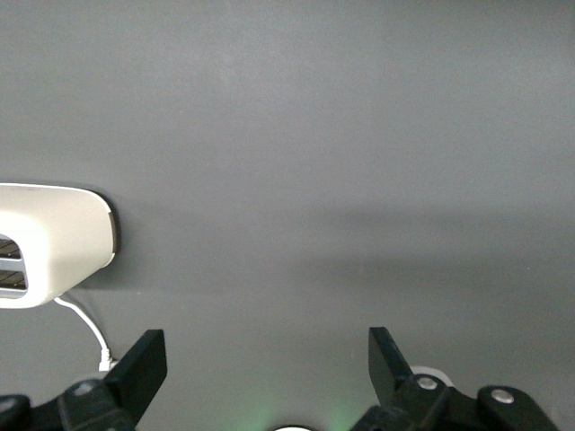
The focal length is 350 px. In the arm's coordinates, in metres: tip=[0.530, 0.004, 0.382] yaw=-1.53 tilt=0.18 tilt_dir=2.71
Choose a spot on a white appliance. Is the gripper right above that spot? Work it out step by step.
White appliance: at (49, 242)
Going straight down, the gripper lands at: (303, 198)
Offset right in the image ≈ -0.308 m
Offset up in the image ≈ -0.026 m
Image right, in the arm's axes = (cos(yaw), sin(yaw)) = (cos(-1.53), sin(-1.53)) = (0.041, -0.999)
Image up, in the arm's axes = (-sin(yaw), cos(yaw)) = (0.999, 0.041)
Move = offset right · image right + offset up · image up = -0.308 · (0.041, -0.999) + (-0.026) · (0.999, 0.041) = (-0.039, 0.307) m
New position = tip + move = (0.530, 0.004) + (-0.039, 0.307) = (0.491, 0.311) m
Distance to move = √((-0.039)² + 0.307²) = 0.309 m
Lined up (within 0.02 m)? 0.309 ≥ 0.02, so no
